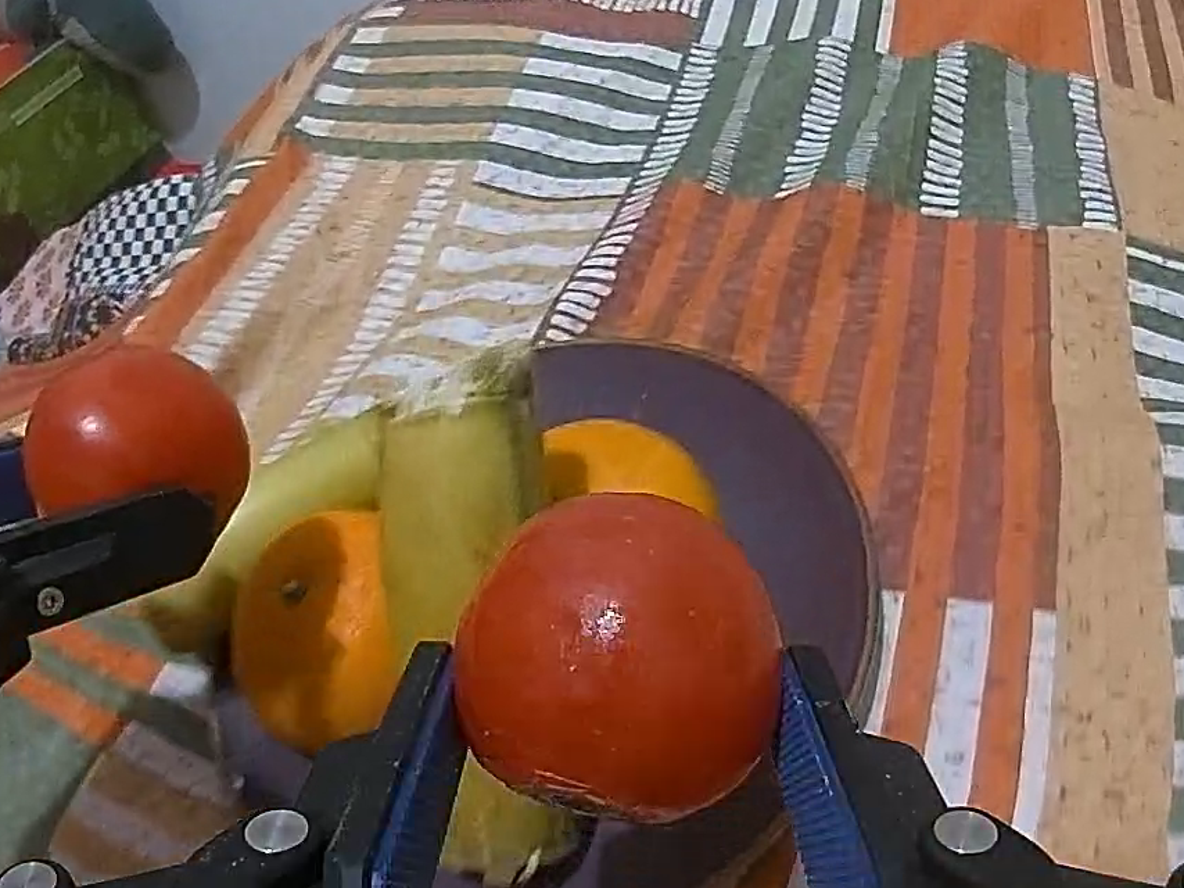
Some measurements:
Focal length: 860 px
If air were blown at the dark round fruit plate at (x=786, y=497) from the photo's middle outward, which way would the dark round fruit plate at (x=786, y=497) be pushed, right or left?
Right.
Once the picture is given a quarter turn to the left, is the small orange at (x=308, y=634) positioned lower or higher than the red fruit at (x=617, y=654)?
Lower.
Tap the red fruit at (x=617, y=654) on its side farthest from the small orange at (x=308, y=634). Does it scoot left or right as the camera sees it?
Left.
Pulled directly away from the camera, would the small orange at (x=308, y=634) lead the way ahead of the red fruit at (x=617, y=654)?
Yes.
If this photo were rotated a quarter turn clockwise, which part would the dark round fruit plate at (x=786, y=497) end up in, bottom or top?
Bottom.
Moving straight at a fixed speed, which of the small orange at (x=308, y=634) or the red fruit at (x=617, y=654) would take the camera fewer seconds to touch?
The red fruit.
